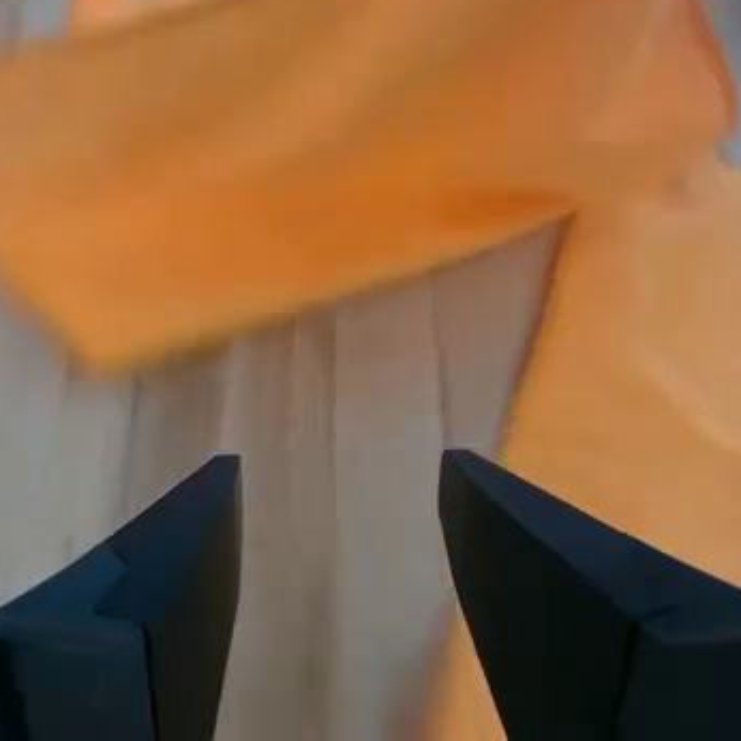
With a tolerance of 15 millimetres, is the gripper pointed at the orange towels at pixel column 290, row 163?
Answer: No
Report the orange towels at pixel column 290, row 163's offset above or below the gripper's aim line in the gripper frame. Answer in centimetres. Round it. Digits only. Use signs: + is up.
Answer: 3
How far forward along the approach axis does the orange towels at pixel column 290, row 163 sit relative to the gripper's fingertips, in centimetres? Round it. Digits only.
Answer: 23
